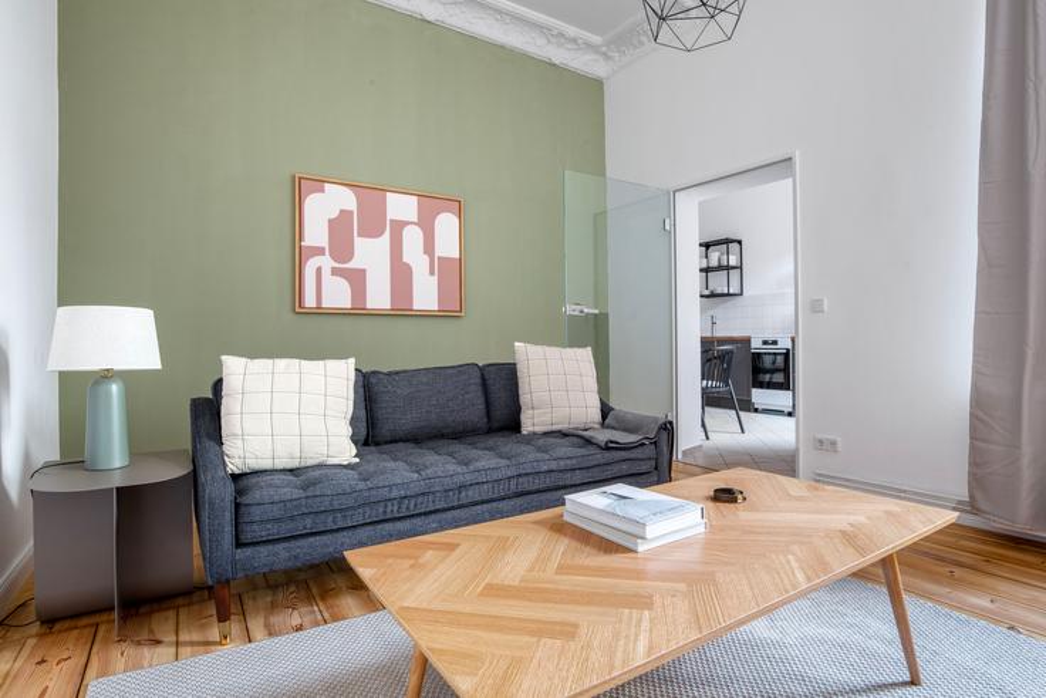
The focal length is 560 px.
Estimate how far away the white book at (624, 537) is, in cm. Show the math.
Edge pixels: (564, 519), (705, 529)
True span ≈ 34.1 cm
Span in pixels = √((705 - 564)² + (529 - 519)²) = 141 px
Depth = focal length · true span / span in pixels = 560 · 34.1 / 141 = 135.4 cm
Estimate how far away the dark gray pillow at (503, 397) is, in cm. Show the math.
Edge pixels: (497, 362), (504, 431)
True span ≈ 37.1 cm
Span in pixels = √((504 - 497)² + (431 - 362)²) = 69 px
Depth = focal length · true span / span in pixels = 560 · 37.1 / 69 = 301.1 cm
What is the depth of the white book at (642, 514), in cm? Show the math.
Edge pixels: (569, 494), (691, 525)
True span ≈ 31.1 cm
Span in pixels = √((691 - 569)² + (525 - 494)²) = 126 px
Depth = focal length · true span / span in pixels = 560 · 31.1 / 126 = 138.2 cm
